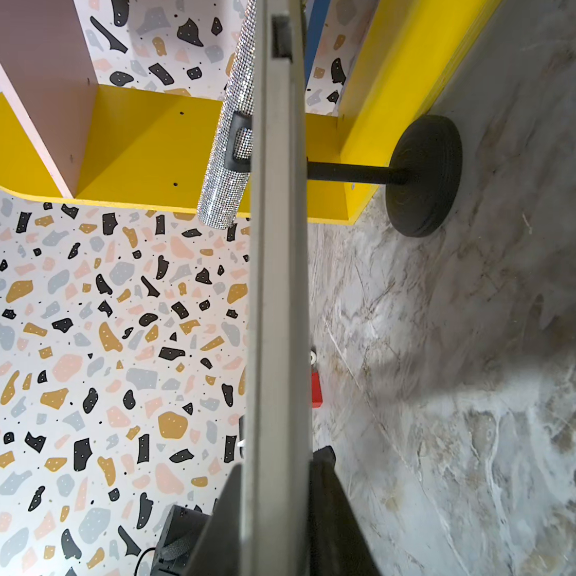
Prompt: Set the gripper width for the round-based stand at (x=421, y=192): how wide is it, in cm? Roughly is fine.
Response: Approx. 7 cm

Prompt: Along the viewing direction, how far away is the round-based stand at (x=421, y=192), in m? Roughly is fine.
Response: Approx. 0.33 m

